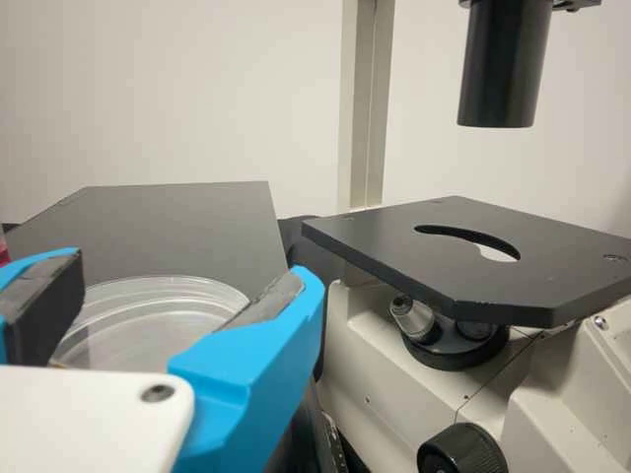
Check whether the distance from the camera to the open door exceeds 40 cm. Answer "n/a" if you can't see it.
n/a

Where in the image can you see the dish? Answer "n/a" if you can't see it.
148,315

